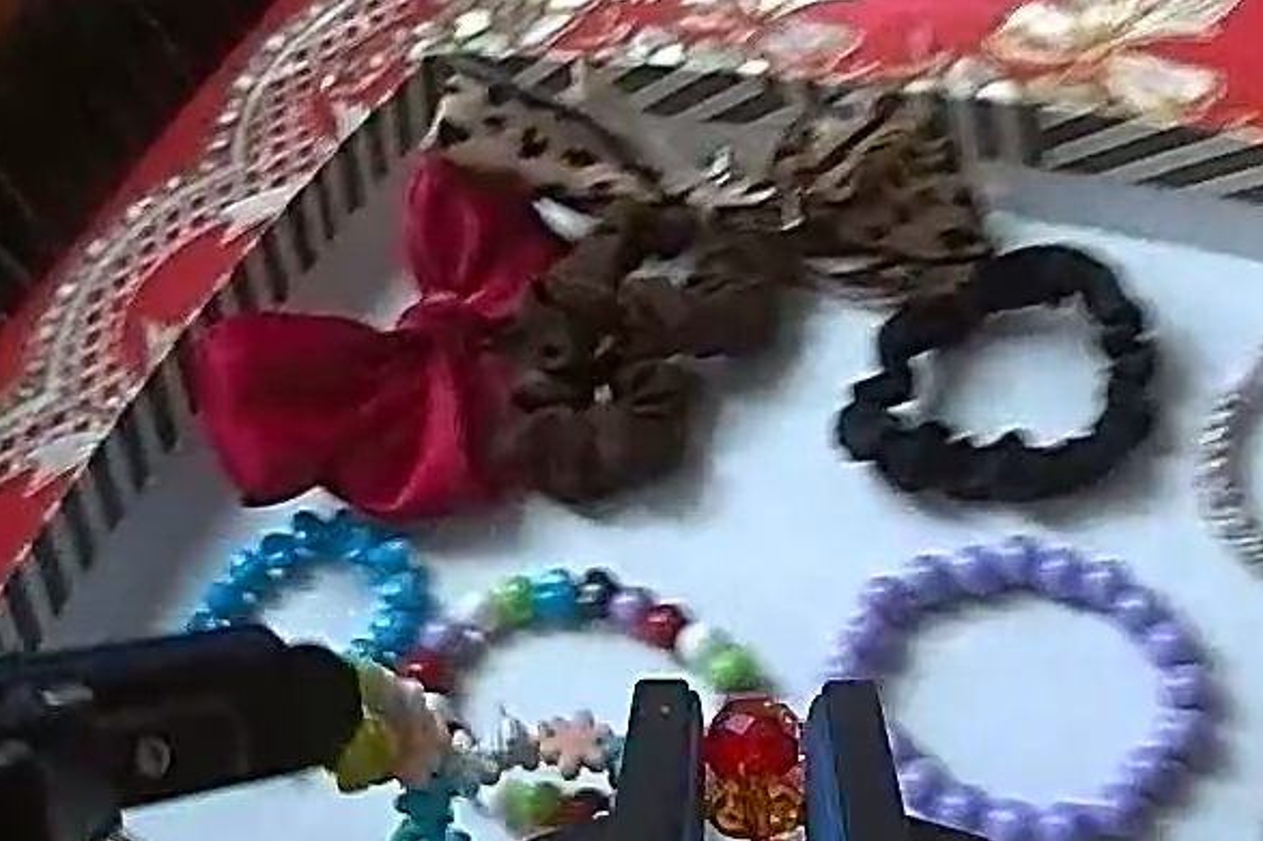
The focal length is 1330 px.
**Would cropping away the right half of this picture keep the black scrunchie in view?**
no

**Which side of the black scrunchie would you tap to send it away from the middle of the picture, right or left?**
left

